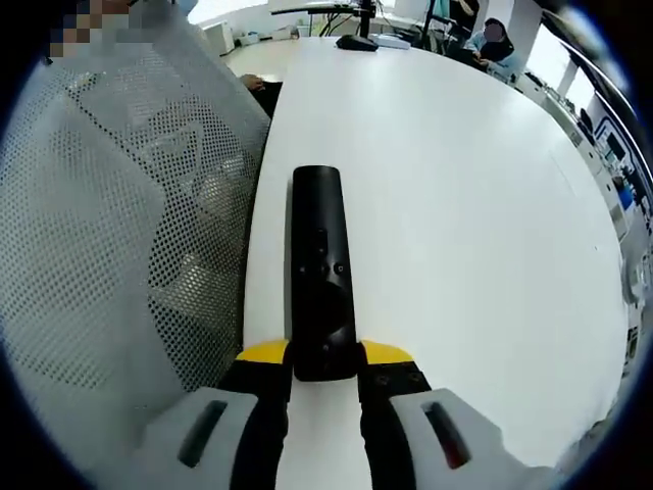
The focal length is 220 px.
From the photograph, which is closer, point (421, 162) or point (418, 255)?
point (418, 255)

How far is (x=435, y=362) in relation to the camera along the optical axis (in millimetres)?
124

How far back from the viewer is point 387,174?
0.616 feet

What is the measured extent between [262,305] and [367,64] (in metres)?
0.456

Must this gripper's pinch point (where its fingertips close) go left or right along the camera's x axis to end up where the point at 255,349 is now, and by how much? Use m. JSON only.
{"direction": "left", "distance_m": 0.047}

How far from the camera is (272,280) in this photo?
150mm

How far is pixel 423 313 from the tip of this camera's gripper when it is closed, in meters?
0.062

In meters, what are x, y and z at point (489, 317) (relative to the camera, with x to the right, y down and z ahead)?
(0.138, 0.060, 0.134)

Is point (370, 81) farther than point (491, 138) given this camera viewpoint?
Yes

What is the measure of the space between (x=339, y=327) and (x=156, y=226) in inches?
5.35

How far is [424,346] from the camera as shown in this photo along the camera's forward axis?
0.130 metres

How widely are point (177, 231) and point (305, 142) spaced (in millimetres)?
150

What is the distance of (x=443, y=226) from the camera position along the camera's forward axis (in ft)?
0.547

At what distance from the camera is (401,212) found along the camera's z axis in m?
0.171

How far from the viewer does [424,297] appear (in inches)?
5.66

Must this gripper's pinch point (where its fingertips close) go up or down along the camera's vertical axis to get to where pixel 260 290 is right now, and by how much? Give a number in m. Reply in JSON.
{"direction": "up", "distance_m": 0.024}

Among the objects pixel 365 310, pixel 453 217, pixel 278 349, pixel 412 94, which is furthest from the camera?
pixel 412 94

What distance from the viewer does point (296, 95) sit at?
0.249 m

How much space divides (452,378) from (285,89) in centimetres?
39.5

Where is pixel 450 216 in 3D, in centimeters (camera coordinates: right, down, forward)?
(11.4, -2.7, 17.0)

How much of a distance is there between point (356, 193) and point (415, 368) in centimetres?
14.1

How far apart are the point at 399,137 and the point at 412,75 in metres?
0.254

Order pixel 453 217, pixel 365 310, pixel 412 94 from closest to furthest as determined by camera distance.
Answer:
1. pixel 365 310
2. pixel 453 217
3. pixel 412 94

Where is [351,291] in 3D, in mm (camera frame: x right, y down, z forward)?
(17, 28, 134)

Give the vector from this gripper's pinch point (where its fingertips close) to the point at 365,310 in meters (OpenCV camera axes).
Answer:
(0.017, -0.011, 0.014)

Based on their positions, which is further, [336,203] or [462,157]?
[462,157]

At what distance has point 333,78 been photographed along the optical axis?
0.274m
